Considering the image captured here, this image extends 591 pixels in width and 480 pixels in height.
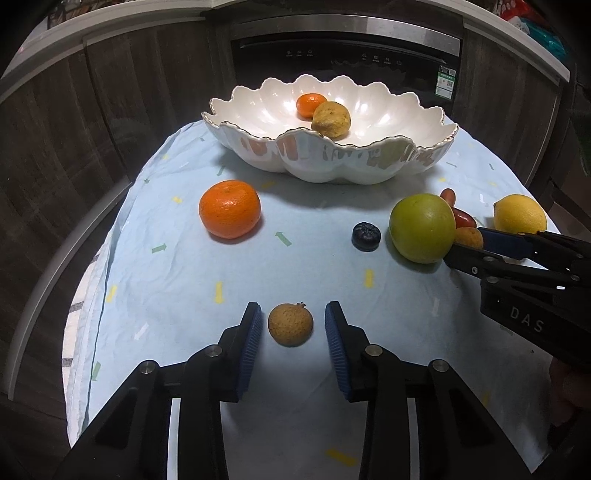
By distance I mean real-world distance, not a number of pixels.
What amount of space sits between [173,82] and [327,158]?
506 mm

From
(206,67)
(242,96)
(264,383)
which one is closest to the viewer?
(264,383)

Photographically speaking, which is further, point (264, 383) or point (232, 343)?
point (264, 383)

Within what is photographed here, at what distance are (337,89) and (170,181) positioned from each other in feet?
0.952

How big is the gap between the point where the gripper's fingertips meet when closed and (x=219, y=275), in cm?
5.4

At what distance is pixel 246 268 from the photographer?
15.0cm

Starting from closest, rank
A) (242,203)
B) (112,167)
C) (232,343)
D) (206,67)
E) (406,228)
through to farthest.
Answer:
1. (232,343)
2. (406,228)
3. (242,203)
4. (112,167)
5. (206,67)

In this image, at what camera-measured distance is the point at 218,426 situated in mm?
42

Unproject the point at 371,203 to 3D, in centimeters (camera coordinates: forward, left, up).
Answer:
(18.7, -6.9, 4.2)

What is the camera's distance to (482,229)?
139 millimetres

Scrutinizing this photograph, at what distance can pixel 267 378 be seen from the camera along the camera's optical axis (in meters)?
0.104

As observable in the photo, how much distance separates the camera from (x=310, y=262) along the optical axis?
151 millimetres

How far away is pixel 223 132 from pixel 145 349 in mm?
165

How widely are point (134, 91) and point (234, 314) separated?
49.1 cm

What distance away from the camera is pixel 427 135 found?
8.31 inches

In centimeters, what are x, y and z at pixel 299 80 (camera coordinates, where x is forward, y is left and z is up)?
(29.3, -1.2, 27.8)

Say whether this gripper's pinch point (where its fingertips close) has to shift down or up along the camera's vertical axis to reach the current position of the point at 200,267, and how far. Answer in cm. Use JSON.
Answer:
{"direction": "up", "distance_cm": 2.3}

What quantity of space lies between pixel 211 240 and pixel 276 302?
7.3cm

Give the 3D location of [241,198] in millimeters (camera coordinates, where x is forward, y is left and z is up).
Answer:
(149, 35, 36)

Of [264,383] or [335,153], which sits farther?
[335,153]

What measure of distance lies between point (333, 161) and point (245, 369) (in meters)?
0.135

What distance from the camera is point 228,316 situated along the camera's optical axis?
0.127 m

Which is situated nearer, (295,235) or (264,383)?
(264,383)

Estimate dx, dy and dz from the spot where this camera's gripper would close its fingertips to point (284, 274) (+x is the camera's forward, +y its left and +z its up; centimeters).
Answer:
(1.5, 0.5, 2.0)

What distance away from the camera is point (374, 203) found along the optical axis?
18.7 centimetres

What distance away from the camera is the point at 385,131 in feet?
0.879

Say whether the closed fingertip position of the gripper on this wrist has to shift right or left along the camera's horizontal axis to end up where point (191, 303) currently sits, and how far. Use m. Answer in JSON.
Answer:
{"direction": "left", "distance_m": 0.064}
